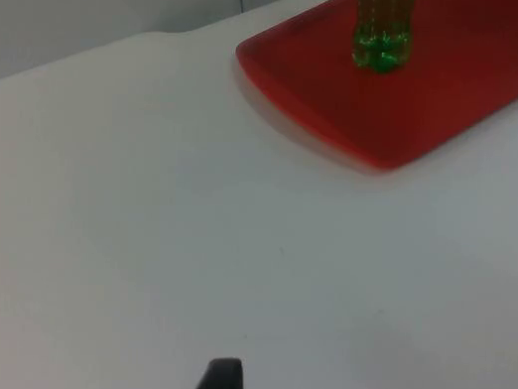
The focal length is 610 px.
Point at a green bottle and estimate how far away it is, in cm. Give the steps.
Position in the image: (386, 3)
Edge pixels: (356, 26), (409, 28)
Apparent size = sqrt((409 - 356)^2 + (28 - 26)^2) = 53 px
Actual size: about 5.3 cm
Depth = focal length * actual size / apparent size = 610 * 5.3 / 53 = 61.0 cm
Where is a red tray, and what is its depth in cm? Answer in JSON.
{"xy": [487, 45], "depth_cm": 66.8}
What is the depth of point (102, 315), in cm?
48.1
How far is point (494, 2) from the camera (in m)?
0.723
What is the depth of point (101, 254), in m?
0.522
